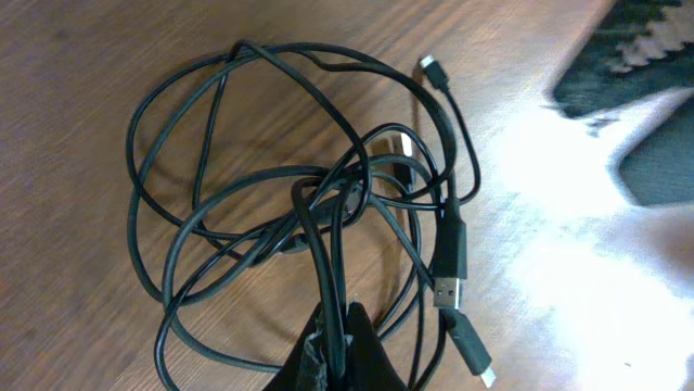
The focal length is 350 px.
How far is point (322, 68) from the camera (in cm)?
21.0
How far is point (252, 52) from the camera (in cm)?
20.2
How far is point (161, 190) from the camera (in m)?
0.192
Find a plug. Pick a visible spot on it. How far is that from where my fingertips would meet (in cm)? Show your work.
Where the fingertips would meet: at (344, 321), depth: about 9.5 cm
Plug: at (449, 260), depth: about 16.1 cm
Ahead = object depth - fingertip depth = 16.1 - 9.5 = 6.6 cm
Right of the fingertips: about 4.8 cm
Down from the fingertips: about -0.5 cm
Total distance = sqrt(ahead^2 + right^2 + down^2) = sqrt(6.6^2 + 4.8^2 + (-0.5)^2) = 8.2 cm
